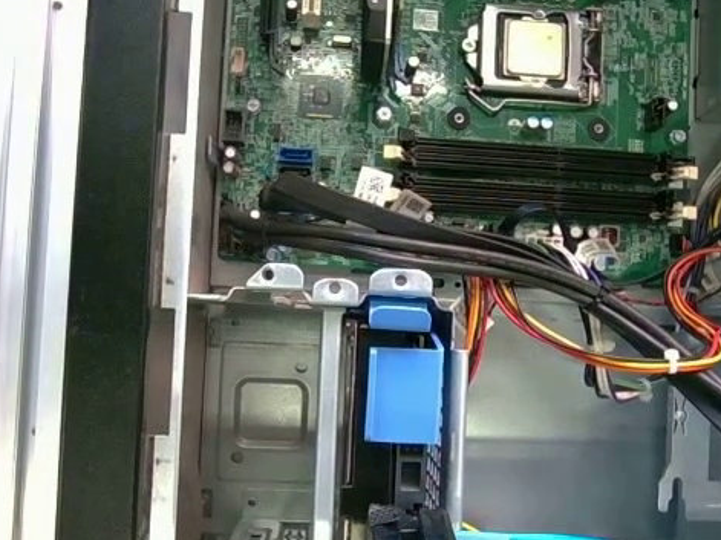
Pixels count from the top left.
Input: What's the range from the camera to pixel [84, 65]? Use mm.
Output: ~149 mm.
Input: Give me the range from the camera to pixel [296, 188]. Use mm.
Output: ~247 mm.
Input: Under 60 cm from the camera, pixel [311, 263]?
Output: Yes.
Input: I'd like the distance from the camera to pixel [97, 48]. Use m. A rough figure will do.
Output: ~0.15 m.
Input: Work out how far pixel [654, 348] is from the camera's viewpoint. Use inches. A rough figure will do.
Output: ~9 in.
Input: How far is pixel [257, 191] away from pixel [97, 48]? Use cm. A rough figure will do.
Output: ~16 cm.
